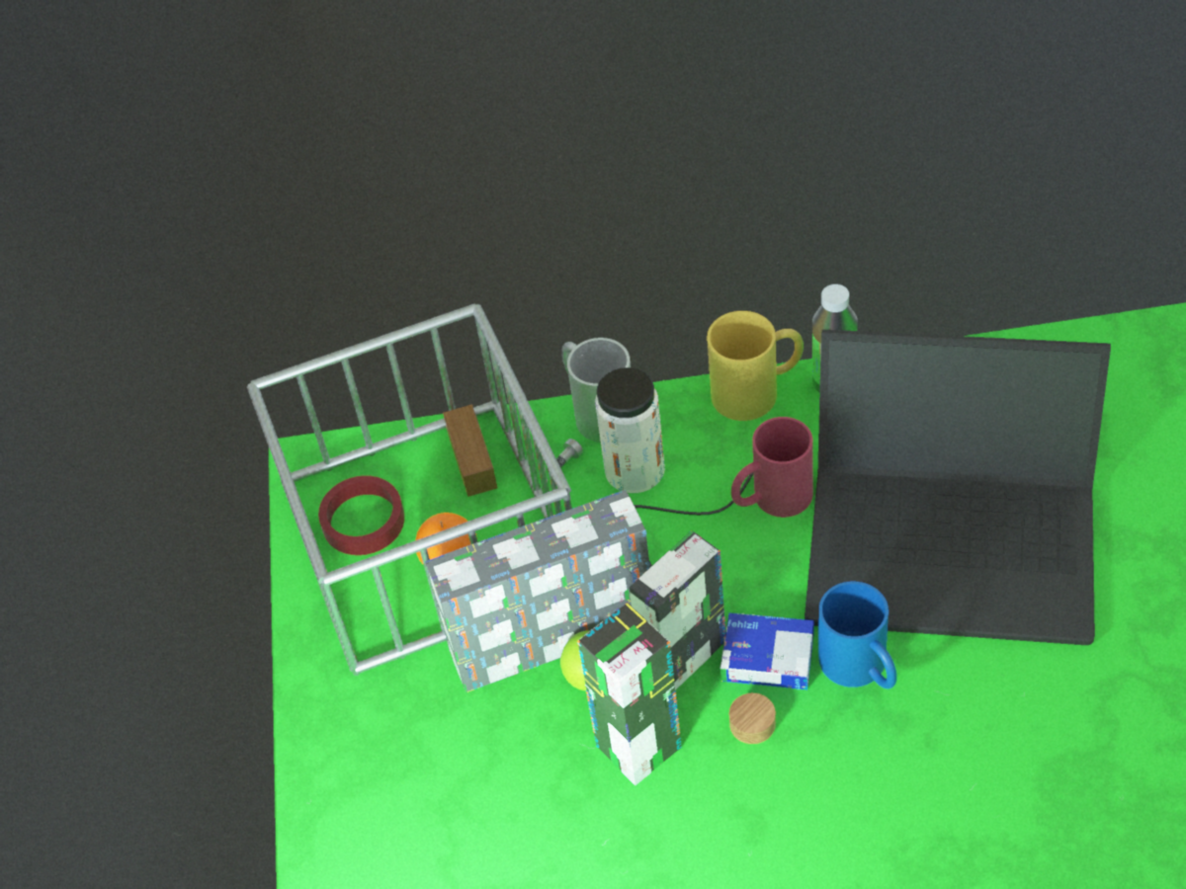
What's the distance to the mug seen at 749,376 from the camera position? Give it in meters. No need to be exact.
2.2
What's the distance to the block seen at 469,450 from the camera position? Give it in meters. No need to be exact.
2.2
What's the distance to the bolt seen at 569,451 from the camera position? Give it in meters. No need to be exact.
2.2
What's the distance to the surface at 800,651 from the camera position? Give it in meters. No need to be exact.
2.0
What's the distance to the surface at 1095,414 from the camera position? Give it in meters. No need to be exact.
2.1
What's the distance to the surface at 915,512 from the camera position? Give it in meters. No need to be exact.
2.1
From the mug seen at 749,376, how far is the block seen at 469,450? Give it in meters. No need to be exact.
0.3
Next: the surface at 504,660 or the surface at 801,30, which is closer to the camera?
surface at 504,660
